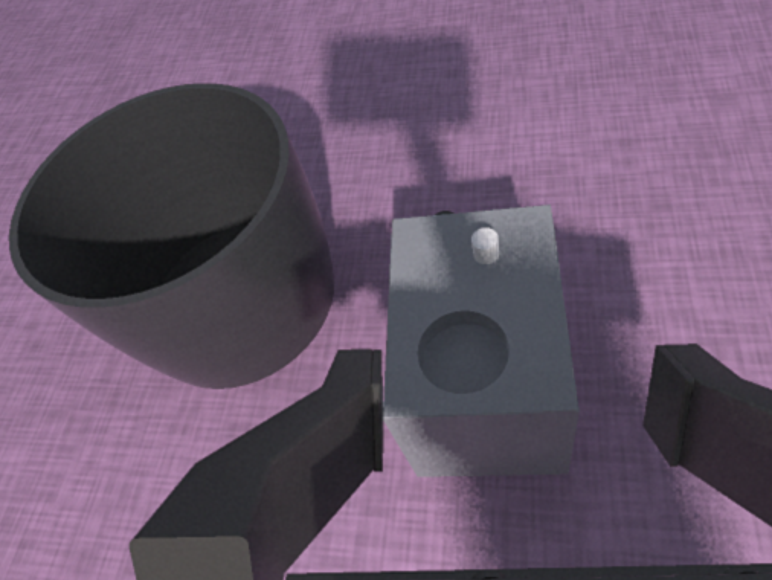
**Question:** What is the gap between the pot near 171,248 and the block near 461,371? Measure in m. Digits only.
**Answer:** 0.039

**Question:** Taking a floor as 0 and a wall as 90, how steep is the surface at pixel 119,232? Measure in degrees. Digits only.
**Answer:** 85

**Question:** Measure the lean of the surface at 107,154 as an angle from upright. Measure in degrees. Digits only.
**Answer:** 1

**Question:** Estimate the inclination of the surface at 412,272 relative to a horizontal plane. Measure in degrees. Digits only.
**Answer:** 0

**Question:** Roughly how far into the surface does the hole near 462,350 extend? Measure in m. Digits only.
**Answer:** 0.010

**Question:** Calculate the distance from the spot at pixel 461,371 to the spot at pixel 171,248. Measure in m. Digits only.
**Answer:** 0.200

